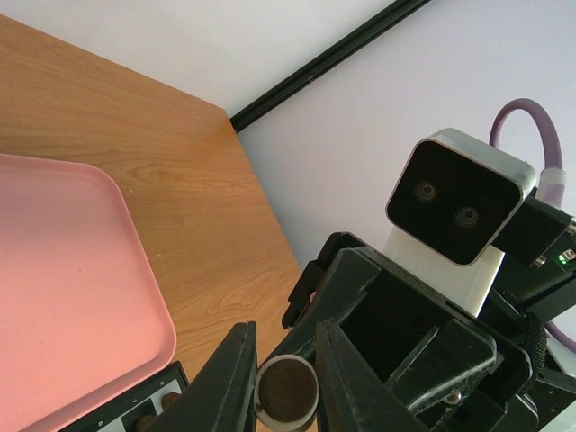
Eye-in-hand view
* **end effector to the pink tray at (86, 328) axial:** 155 mm.
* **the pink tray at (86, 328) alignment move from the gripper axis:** Left 169 mm, down 137 mm.
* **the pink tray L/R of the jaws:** Left.
